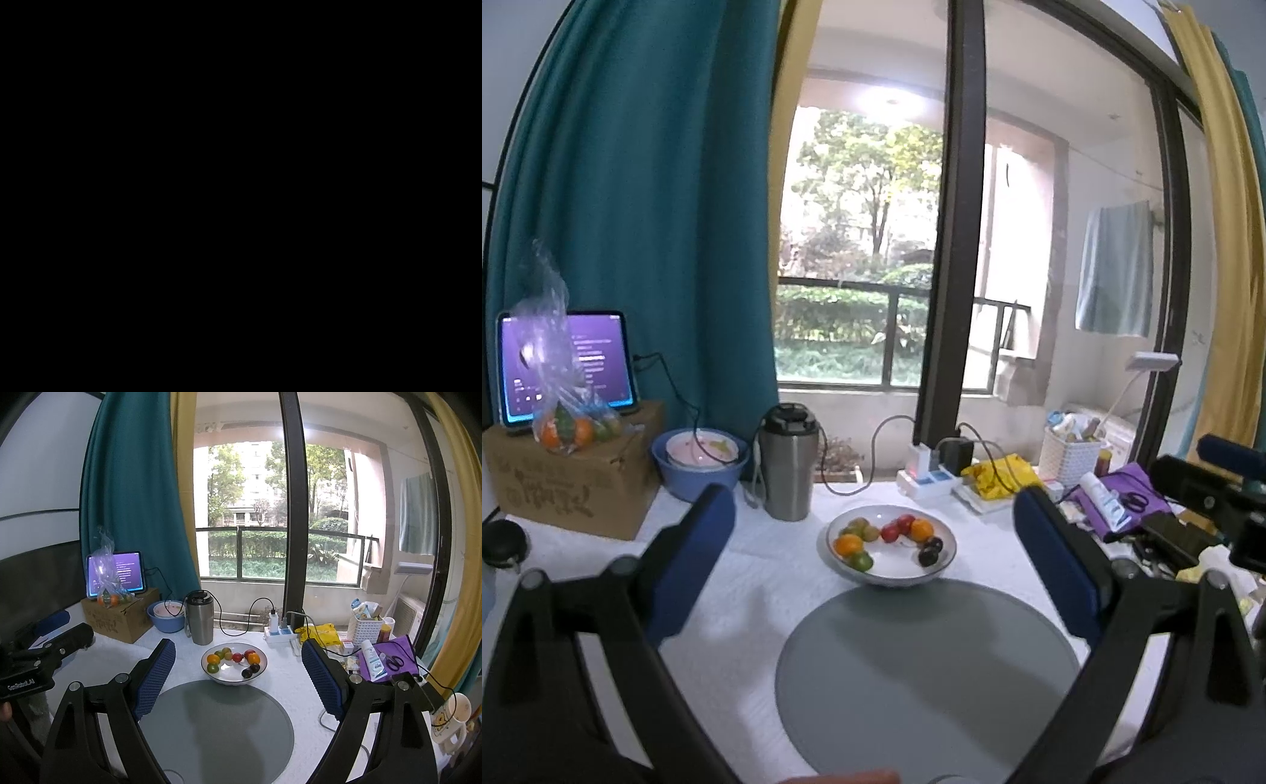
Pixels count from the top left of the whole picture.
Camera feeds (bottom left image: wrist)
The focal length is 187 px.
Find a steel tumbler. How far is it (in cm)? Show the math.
Position in the image: (201, 618)
Edges: (184, 616), (214, 618)
Size in the image = √((214 − 184)² + (618 − 616)²) = 30 px
Actual size ≈ 9.5 cm
Depth = focal length × actual size / size in the image = 187 × 9.5 / 30 = 59.2 cm
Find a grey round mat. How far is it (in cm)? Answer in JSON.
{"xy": [217, 727], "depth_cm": 29.7}
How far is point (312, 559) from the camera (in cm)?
211.1
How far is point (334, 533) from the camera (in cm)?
194.8
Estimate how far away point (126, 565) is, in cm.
64.2
